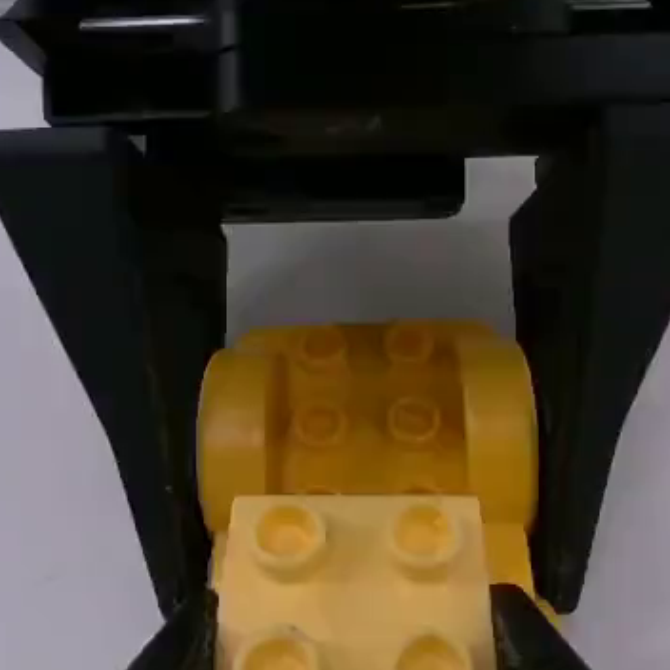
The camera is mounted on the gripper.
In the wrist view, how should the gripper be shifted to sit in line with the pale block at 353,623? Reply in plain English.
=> In the plane at right angles to the fingers, the tool must move to align with the pale block at 353,623 by 0.001 m left and 0.010 m up.
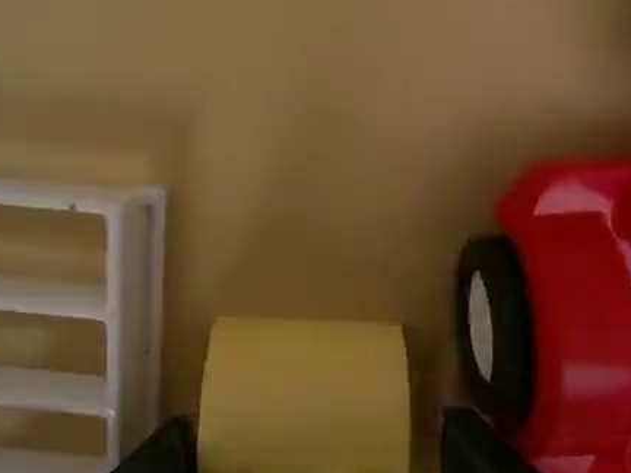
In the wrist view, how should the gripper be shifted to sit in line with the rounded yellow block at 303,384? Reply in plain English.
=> In the plane at right angles to the fingers, the tool must move to align with the rounded yellow block at 303,384 by 0.003 m left and 0.017 m up.
